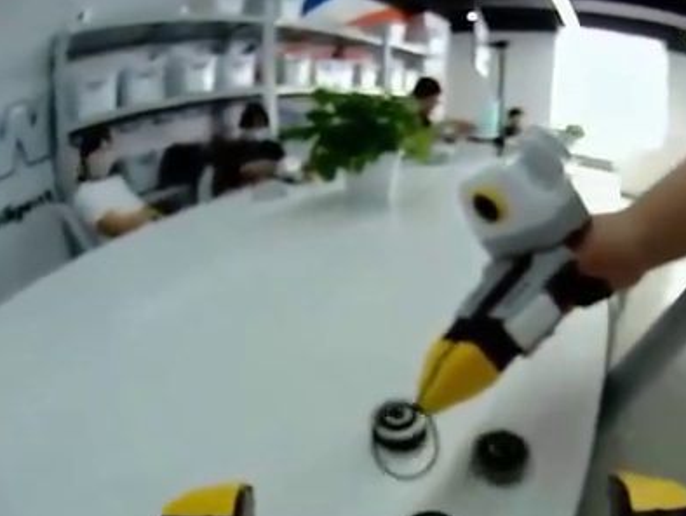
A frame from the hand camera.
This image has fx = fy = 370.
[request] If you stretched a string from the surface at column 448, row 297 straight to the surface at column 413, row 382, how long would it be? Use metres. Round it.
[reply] 0.17 metres
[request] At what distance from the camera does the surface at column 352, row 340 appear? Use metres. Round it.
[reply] 0.39 metres
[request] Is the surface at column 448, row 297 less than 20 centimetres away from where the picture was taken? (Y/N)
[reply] N
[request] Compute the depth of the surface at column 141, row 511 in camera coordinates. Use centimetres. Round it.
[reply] 21 centimetres
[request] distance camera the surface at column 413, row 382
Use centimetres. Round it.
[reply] 32 centimetres
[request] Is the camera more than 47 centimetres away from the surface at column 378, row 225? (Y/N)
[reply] Y
